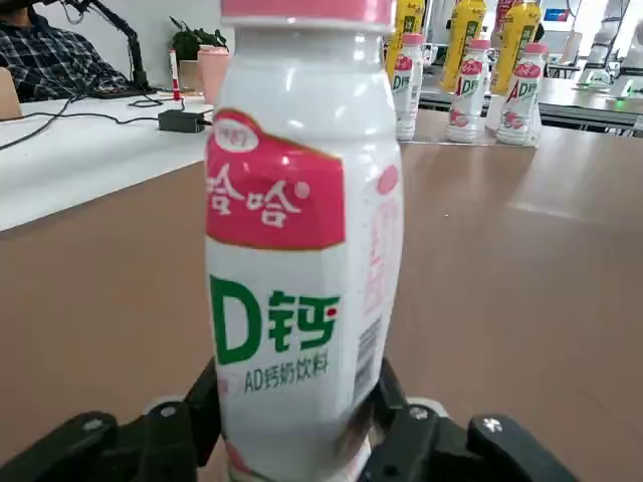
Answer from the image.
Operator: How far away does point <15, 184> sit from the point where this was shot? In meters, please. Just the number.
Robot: 0.484
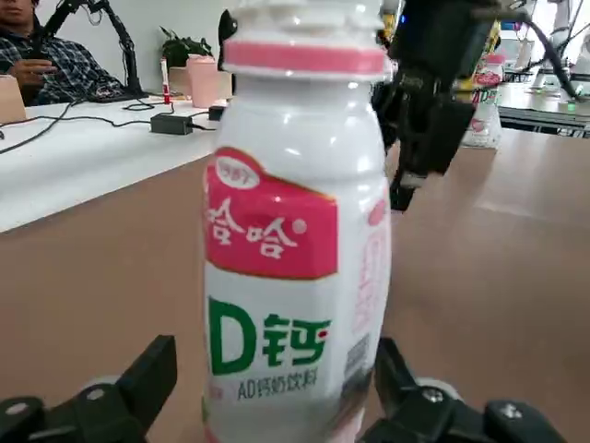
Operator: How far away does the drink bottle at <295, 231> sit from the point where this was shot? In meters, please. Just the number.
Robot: 0.082
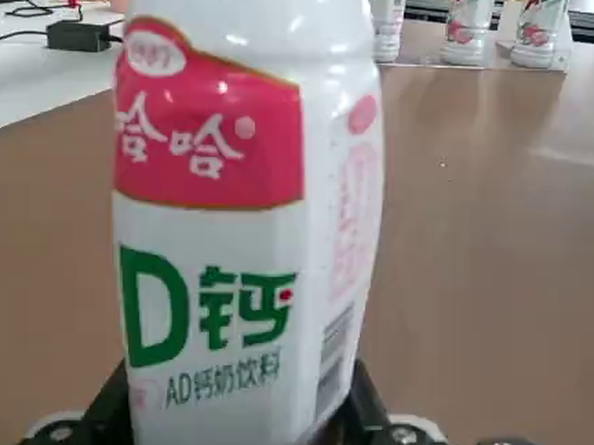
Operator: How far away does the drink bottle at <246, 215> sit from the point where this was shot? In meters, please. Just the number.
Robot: 0.081
